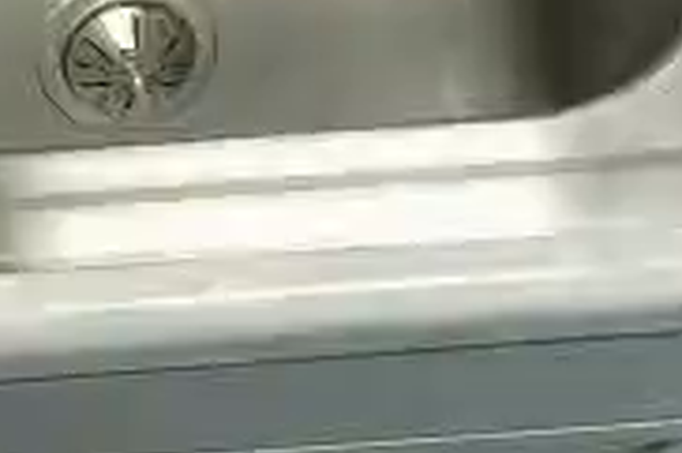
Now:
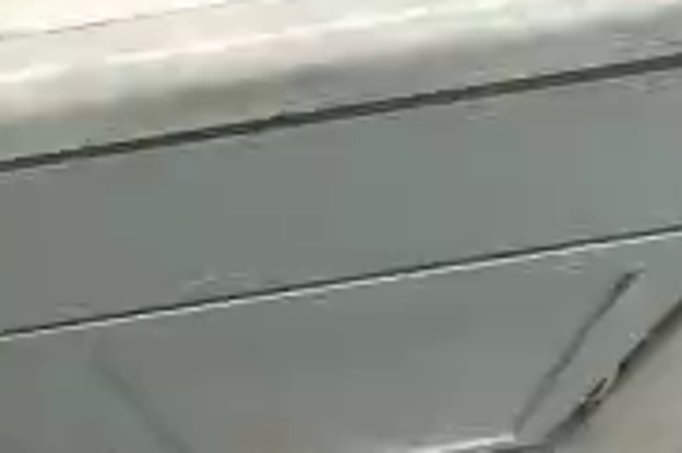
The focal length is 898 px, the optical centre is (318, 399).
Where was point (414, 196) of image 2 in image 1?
[455, 397]
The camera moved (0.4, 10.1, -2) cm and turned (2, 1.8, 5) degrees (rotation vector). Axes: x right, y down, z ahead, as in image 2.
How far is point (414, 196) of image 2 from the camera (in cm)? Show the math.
In image 1: (455, 397)
Lens distortion: small
Without the rotation = (455, 397) rotated by (-2, -1.8, -5) degrees = (427, 418)
Shift in y = 418 − 196 = 222 px
Pixels from centre = 418 − 399 = 19 px
Depth = (focal length × move down − pixels from centre × move ahead) ÷ shift = (898 × 10.1 − 19 × (-2)) ÷ 222 = (9069.8 − (-38)) ÷ 222 = 9107.8 ÷ 222 = 41.0 cm
